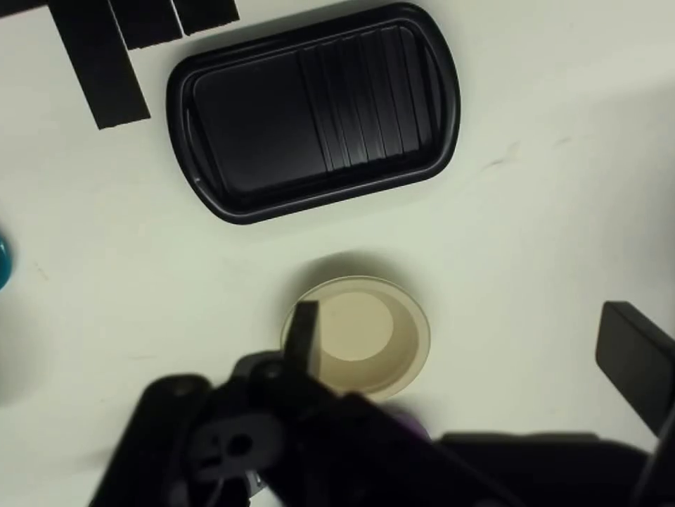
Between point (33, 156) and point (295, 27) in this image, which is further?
point (33, 156)

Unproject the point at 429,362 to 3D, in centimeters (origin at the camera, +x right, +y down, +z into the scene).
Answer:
(10.8, 12.7, 59.9)

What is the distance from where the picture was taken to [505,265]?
554 millimetres

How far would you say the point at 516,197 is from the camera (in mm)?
524

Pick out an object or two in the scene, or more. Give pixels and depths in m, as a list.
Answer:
- small blue dish (3, 260): 0.522 m
- black tray (254, 134): 0.487 m

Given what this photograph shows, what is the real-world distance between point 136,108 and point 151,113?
0.013 m

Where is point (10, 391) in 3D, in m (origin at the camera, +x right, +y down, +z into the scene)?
(-0.368, 0.155, 0.596)

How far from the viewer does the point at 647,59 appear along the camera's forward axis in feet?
1.559

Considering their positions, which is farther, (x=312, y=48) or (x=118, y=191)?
(x=118, y=191)

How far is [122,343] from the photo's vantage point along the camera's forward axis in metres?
0.576

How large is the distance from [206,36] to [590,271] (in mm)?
458

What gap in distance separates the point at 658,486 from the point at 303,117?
17.58 inches

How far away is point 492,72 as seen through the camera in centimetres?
47.6

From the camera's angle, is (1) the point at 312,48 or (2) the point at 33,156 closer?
(1) the point at 312,48

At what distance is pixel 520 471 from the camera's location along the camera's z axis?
0.285 ft

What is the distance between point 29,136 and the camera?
48.6cm

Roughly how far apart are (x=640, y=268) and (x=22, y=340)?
2.234 feet

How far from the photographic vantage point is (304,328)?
0.451ft
